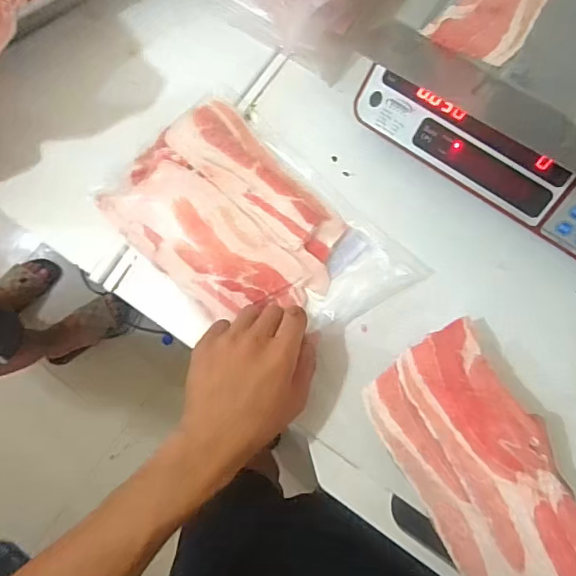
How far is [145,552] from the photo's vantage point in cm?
36.2

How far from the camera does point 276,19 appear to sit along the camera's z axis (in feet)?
1.550

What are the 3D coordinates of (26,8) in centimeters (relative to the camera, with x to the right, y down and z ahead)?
(-27.6, -29.8, 50.2)

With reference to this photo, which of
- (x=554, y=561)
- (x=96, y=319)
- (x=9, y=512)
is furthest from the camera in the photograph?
(x=9, y=512)

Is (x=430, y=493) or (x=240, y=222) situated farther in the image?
(x=240, y=222)

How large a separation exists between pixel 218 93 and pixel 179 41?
0.079 m

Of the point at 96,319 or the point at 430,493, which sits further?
the point at 96,319

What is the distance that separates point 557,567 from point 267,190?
39.3cm

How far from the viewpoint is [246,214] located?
0.462 m

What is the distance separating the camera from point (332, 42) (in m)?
0.475

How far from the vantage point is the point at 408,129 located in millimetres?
438

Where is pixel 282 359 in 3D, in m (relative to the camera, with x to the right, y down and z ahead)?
(-0.004, 0.056, 0.387)

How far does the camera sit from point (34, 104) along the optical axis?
20.84 inches

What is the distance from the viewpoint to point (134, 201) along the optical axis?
476 mm

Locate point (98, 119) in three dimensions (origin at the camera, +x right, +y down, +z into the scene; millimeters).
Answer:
(-211, -190, 534)

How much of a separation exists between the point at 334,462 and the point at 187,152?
1.090 ft

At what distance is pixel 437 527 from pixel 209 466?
0.189 metres

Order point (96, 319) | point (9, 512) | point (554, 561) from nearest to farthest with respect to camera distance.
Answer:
1. point (554, 561)
2. point (96, 319)
3. point (9, 512)

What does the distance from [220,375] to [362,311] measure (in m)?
0.149

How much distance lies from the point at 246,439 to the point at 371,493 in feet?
0.478

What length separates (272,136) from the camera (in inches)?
19.31

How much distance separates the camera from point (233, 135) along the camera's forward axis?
48.5 centimetres

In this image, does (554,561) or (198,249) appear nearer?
(554,561)
